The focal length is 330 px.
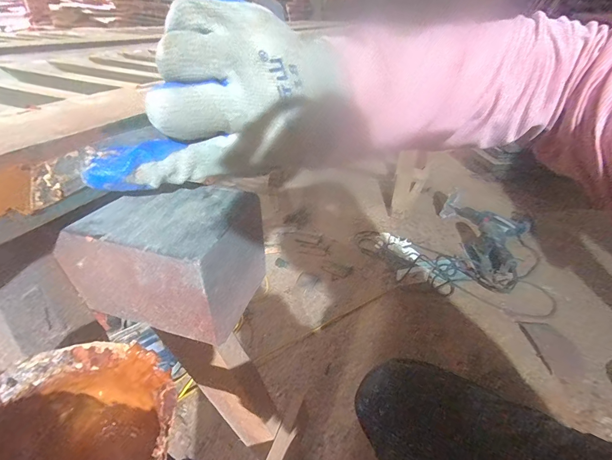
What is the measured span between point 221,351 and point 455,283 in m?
0.967

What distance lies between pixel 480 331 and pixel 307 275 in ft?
1.812

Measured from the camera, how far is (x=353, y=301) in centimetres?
103.3

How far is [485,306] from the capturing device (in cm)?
103.7

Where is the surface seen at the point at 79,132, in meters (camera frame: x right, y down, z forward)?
(-0.108, -0.046, 0.157)

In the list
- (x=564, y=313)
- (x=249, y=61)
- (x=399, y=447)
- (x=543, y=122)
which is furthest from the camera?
(x=564, y=313)

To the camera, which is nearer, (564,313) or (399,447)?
(399,447)

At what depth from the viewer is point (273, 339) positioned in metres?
0.933

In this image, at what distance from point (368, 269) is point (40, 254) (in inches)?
41.37

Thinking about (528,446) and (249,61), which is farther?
(528,446)

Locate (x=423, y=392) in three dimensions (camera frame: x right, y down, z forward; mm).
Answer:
(174, 241, 486)

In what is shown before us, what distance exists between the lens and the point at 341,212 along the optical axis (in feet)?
4.779

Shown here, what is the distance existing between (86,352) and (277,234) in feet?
3.821

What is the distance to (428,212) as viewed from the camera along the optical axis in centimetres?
147.4

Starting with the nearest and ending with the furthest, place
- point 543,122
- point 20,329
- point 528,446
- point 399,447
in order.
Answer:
point 20,329 → point 543,122 → point 528,446 → point 399,447

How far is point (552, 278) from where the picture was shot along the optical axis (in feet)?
3.827

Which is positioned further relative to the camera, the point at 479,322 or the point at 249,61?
the point at 479,322

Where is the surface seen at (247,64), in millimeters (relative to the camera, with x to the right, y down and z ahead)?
(-28, -79, 156)

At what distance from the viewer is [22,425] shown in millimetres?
183

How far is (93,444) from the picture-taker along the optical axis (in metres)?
0.199

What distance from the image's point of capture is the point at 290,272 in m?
1.141

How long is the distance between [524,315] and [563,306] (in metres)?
0.169

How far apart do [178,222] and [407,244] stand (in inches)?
45.68
